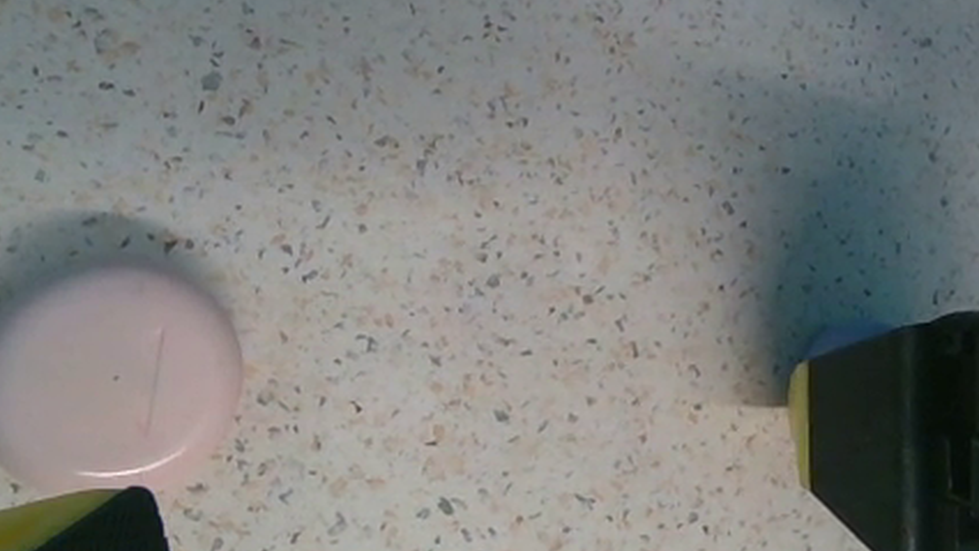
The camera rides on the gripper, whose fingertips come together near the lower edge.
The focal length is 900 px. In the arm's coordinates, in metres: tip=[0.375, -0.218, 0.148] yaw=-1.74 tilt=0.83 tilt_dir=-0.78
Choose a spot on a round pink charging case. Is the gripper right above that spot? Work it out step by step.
Round pink charging case: at (107, 374)
Going straight down, the gripper lands at: (285, 444)
Error right in the picture ≈ -0.040 m
Error up in the picture ≈ 0.016 m
Picture right, in the arm's axes = (cos(yaw), sin(yaw)) = (cos(-1.74), sin(-1.74)) = (-0.168, -0.986)
Picture up, in the arm's axes = (-sin(yaw), cos(yaw)) = (0.986, -0.168)
Move = error right × picture right + error up × picture up = -0.040 × (-0.168, -0.986) + 0.016 × (0.986, -0.168) = (0.022, 0.037) m
New position = tip + move = (0.375, -0.218) + (0.022, 0.037) = (0.397, -0.181) m
Distance to move = √(0.022² + 0.037²) = 0.043 m
Lined up (within 0.02 m)? 0.043 ≥ 0.02, so no
